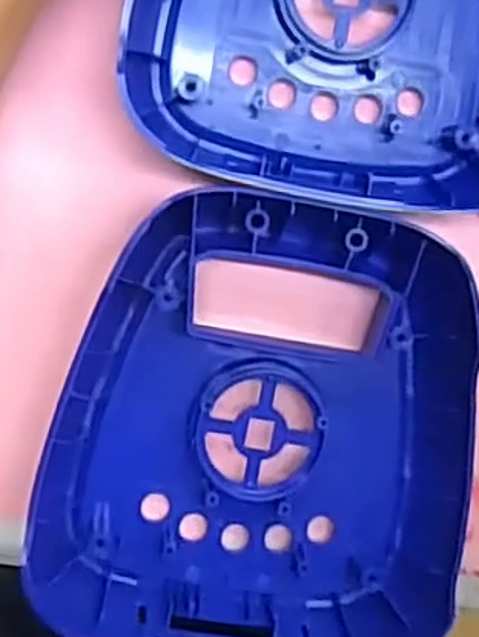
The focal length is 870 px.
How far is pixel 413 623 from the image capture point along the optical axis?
1.194ft

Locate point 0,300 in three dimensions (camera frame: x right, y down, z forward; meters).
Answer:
(-0.095, -0.008, 0.348)

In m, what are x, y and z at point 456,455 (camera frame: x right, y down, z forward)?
(0.086, 0.053, 0.358)

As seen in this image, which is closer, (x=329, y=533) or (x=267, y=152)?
(x=267, y=152)

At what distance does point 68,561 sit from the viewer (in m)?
0.350

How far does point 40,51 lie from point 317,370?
0.171 m

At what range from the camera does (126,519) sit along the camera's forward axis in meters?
0.366

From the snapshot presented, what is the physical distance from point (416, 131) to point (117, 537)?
0.206 meters

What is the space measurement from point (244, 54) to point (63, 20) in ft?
0.236

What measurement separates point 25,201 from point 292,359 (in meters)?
0.126

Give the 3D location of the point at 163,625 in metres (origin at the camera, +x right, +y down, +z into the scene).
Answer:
(-0.030, 0.120, 0.361)

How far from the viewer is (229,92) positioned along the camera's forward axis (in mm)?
342

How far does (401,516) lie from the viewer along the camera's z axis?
386mm

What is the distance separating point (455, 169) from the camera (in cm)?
35.7

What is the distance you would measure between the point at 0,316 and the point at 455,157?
0.196 m

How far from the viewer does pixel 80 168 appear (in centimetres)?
34.2

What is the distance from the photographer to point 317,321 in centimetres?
37.2

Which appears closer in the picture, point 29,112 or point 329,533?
point 29,112

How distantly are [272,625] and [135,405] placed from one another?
0.348 ft

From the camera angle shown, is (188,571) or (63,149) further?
(188,571)

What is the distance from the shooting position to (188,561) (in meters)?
0.376
